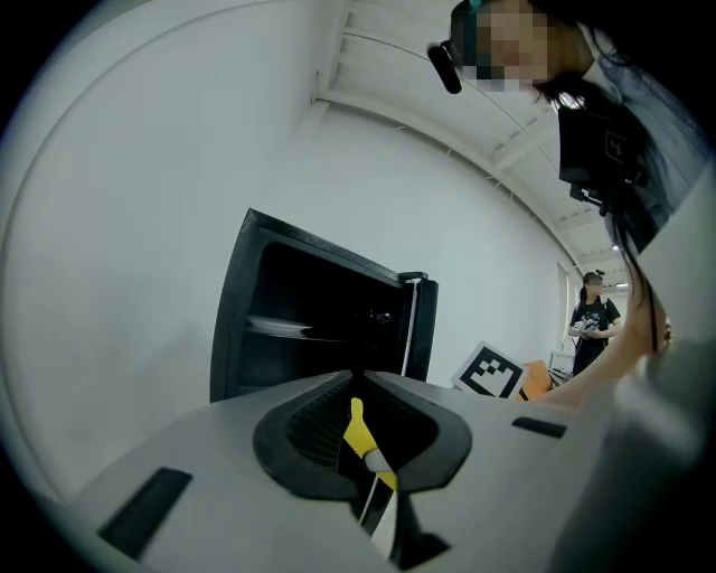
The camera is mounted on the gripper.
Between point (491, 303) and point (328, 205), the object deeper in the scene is point (491, 303).
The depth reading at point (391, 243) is 43 inches.
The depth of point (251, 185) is 29 inches.
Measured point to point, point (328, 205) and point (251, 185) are 19 inches apart.
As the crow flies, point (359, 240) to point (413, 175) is 32 inches.
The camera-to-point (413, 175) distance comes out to 49 inches.
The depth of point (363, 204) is 43 inches.
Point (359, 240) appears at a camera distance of 41 inches.
